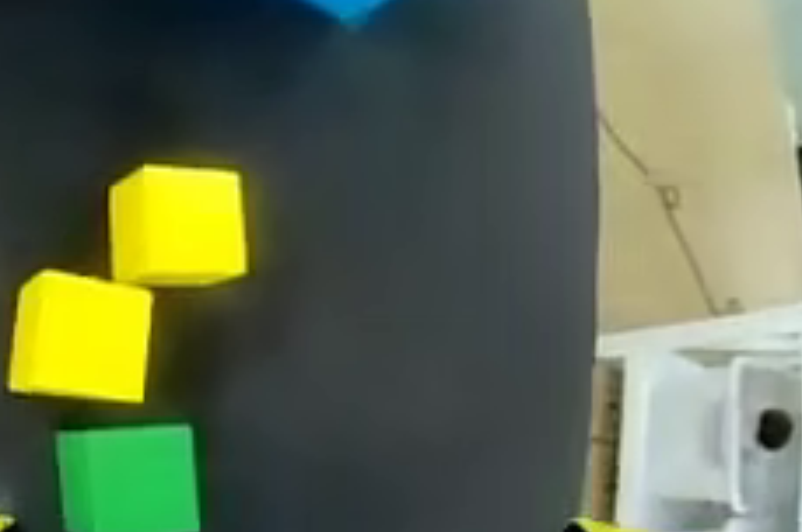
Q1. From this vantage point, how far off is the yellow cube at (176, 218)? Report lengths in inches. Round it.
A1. Measured from the camera, the yellow cube at (176, 218) is 8in away.

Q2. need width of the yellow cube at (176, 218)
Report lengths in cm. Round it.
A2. The real width of the yellow cube at (176, 218) is roughly 4cm.

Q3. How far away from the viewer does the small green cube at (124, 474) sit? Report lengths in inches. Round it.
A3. The small green cube at (124, 474) lies at roughly 7in from the camera.

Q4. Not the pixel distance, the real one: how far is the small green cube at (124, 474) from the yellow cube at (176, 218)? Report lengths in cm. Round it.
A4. From the small green cube at (124, 474) to the yellow cube at (176, 218) it is 7cm.

